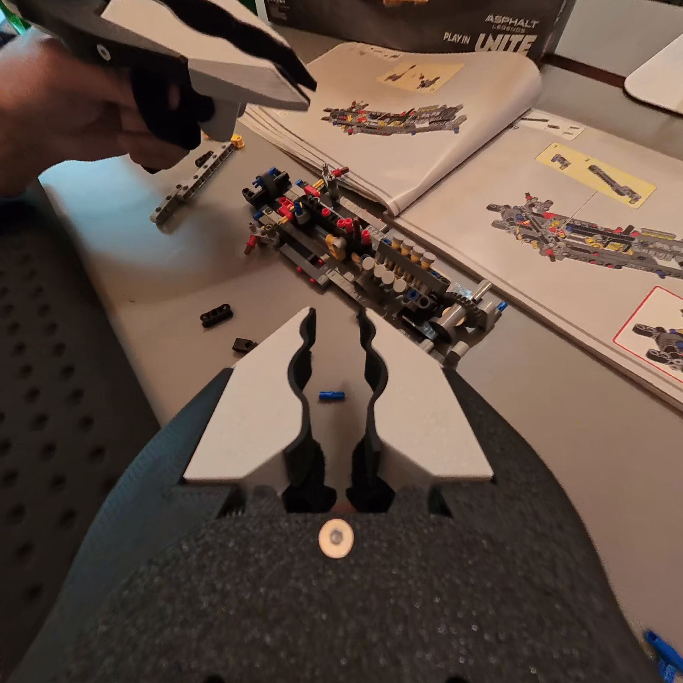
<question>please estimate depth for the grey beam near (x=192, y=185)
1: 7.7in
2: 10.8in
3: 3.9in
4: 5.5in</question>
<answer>2</answer>
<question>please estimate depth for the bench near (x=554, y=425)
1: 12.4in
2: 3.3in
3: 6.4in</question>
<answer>3</answer>
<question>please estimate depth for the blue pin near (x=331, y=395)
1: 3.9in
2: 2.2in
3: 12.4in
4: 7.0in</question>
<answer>4</answer>
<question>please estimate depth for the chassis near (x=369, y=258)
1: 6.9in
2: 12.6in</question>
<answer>1</answer>
